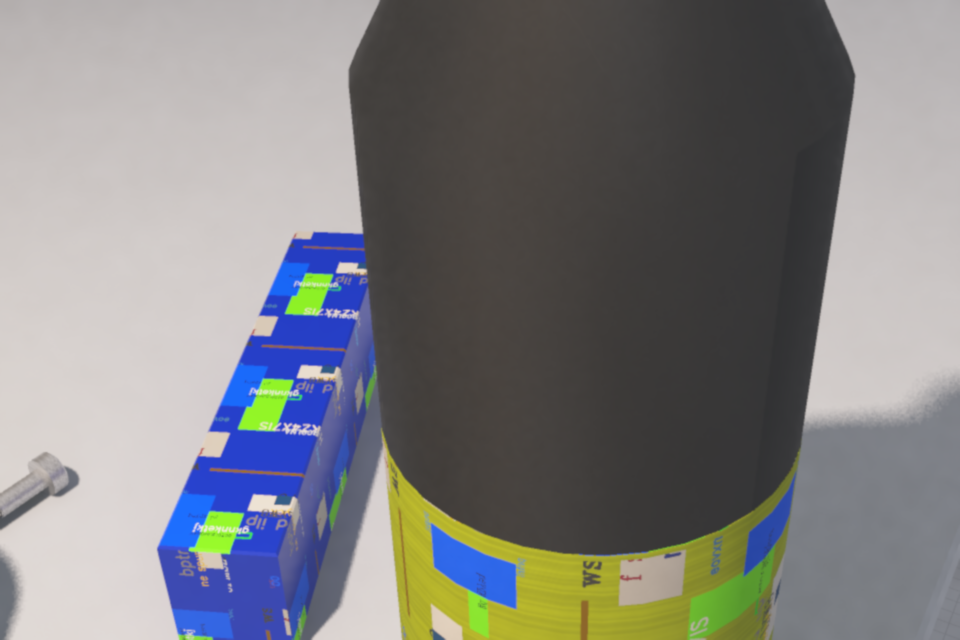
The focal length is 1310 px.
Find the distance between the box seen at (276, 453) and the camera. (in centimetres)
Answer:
43 cm.
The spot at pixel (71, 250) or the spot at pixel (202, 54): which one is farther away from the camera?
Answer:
The spot at pixel (202, 54).
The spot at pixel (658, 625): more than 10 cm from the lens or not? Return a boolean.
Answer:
True
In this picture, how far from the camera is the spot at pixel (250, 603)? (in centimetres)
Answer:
41 cm.
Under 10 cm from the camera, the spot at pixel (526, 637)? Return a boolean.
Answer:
False
